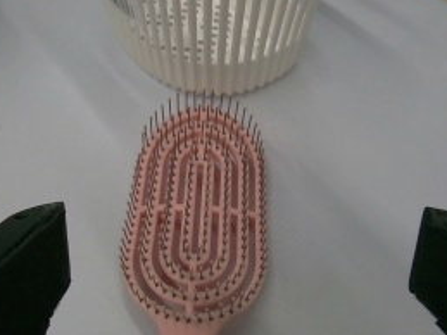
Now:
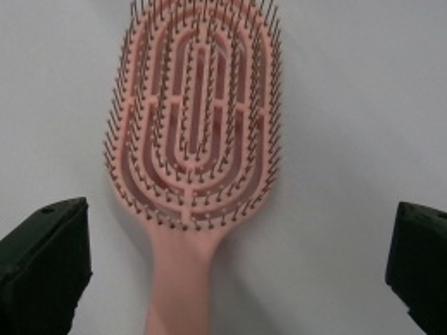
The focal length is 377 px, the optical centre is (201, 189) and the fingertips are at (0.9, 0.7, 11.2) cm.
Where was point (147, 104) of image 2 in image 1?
[155, 212]
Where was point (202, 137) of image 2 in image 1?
[202, 239]
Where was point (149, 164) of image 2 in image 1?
[157, 264]
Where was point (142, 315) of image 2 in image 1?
out of view
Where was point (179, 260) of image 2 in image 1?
out of view
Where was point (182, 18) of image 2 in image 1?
[183, 141]
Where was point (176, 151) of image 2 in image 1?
[180, 252]
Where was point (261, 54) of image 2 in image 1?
[250, 166]
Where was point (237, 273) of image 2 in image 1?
out of view
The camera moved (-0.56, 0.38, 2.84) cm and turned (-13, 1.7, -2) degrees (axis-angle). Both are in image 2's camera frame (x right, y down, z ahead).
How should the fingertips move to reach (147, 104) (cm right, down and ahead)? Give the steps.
Match in image 1: (155, 212)
Lens distortion: small
Corrected for the turn = (155, 212) rotated by (13, -1.7, 2) degrees = (144, 124)
Disparity in y = 124 - 104 = 20 px
Pixels from centre = 124 - 189 = -65 px
Depth = (focal length × move down - pixels from centre × move ahead) / disparity = (377 × 0.38 - (-65) × 2.84) / 20 = (143.26 - (-184.6)) / 20 = 327.86 / 20 = 16.4 cm
Right of the camera = (x - centre x) × depth / focal length = (147 - 201) × 16.4 / 377 = -2.3 cm
Down from the camera = (y - centre y) × depth / focal length = (104 - 189) × 16.4 / 377 = -3.7 cm
From the fingertips = (right, down, depth) - fingertips = (-2.3, -3.7, 16.4) - (0.9, 0.7, 11.2) = (-3.2, -4.4, 5.2) cm
Would the fingertips close on that exact spot? no
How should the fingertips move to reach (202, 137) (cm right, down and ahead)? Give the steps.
Match in image 1: (202, 239)
Lens distortion: small
Corrected for the turn = (202, 239) rotated by (13, -1.7, 2) degrees = (191, 153)
Disparity in y = 153 - 137 = 16 px
Pixels from centre = 153 - 189 = -36 px
Depth = (focal length × move down - pixels from centre × move ahead) / disparity = (377 × 0.38 - (-36) × 2.84) / 16 = (143.26 - (-102.24)) / 16 = 245.5 / 16 = 15.3 cm
Right of the camera = (x - centre x) × depth / focal length = (202 - 201) × 15.3 / 377 = 0.0 cm
Down from the camera = (y - centre y) × depth / focal length = (137 - 189) × 15.3 / 377 = -2.1 cm
From the fingertips = (right, down, depth) - fingertips = (0.0, -2.1, 15.3) - (0.9, 0.7, 11.2) = (-0.9, -2.8, 4.1) cm
Would the fingertips close on that exact spot? no
